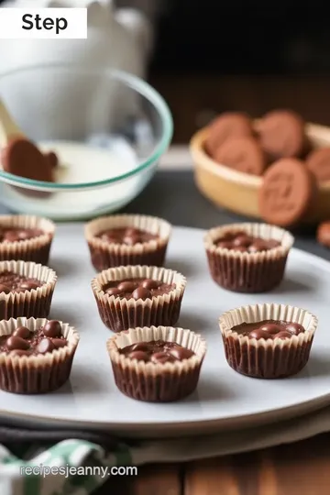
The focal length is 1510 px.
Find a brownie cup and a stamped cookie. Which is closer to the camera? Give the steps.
Brownie cup: at (157, 362), depth ≈ 80.5 cm
Stamped cookie: at (286, 192), depth ≈ 102.5 cm
Depths: 80.5 < 102.5
Closer: brownie cup
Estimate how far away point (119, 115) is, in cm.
114.4
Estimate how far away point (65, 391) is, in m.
0.81
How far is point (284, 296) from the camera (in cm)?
93.4
